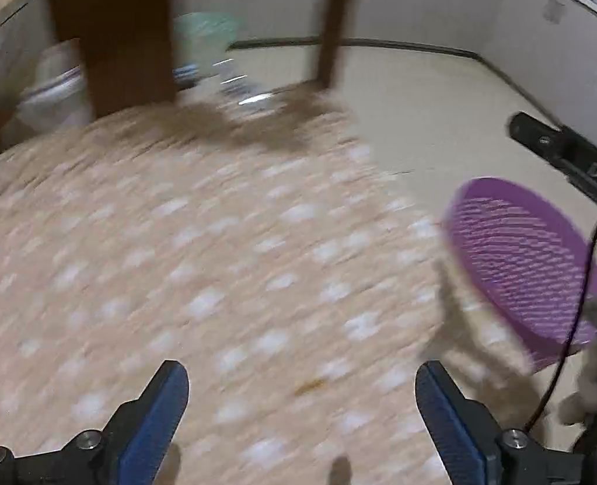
The distance from the camera to the spot at pixel (325, 202) comes out to nine inches.
From where the picture was taken, the spot at pixel (46, 414) is about five inches away.
Of the spot at pixel (289, 79) and the spot at pixel (460, 49), the one nearer the lens is the spot at pixel (289, 79).
In this photo, of the spot at pixel (258, 470) and the spot at pixel (56, 271), the one closer to the camera is the spot at pixel (258, 470).
